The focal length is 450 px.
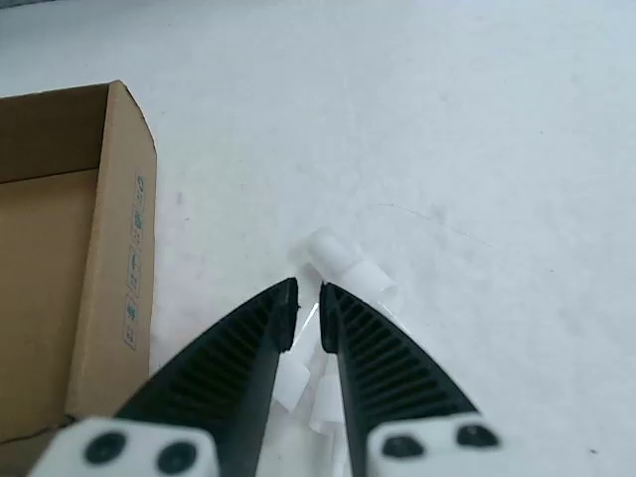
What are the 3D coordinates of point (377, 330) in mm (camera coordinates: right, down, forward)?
(13, 23, 112)

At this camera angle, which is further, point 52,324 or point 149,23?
point 149,23

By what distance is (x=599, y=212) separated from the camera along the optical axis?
230mm

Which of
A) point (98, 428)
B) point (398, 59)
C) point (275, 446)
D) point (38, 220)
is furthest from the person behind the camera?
point (398, 59)

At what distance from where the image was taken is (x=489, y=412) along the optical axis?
0.175 metres

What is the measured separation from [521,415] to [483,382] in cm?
1.8

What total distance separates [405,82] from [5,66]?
0.276 metres

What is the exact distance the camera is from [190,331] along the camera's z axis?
0.642 feet

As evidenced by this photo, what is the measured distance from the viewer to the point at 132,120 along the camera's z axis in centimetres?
21.8

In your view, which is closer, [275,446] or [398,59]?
[275,446]

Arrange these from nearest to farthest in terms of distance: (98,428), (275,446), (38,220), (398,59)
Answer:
(98,428), (275,446), (38,220), (398,59)

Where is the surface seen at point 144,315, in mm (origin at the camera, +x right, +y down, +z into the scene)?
(-77, 33, 191)

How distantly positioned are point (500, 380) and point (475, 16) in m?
0.275

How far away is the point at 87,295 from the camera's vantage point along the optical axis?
146 millimetres

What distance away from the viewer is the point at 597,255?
0.215 meters

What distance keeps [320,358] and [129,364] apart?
0.241 ft

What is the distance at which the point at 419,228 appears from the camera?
0.741ft

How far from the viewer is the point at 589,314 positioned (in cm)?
19.8

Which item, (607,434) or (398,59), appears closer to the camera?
(607,434)

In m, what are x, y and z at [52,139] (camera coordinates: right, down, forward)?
(-0.135, -0.049, 0.222)

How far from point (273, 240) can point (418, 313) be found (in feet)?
0.256

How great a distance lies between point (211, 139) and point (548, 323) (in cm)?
20.2

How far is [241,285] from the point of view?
0.208m
